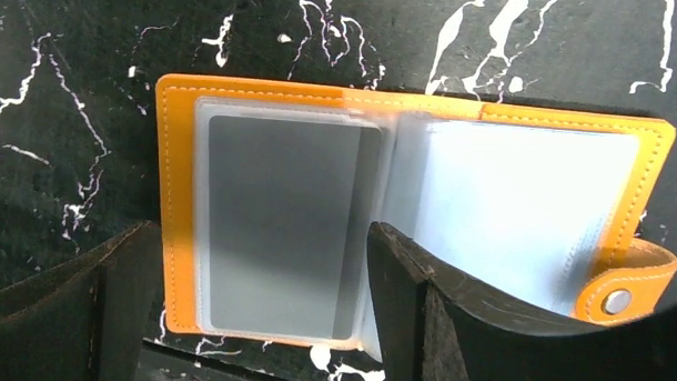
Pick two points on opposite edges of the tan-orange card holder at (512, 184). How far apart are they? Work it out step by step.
Real size ≈ 17.2 cm
Opposite edges: (161, 203), (665, 250)
Size in the image = √((665 - 161)² + (250 - 203)²) = 506 px
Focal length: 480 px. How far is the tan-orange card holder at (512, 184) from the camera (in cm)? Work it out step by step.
Depth = focal length · real size / size in the image = 480 · 17.2 / 506 = 16.3 cm
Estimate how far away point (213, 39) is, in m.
0.15
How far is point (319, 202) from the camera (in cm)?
16.3
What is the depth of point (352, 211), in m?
0.16
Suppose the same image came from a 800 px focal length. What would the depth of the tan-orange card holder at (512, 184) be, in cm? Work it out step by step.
Depth = focal length · real size / size in the image = 800 · 17.2 / 506 = 27.2 cm
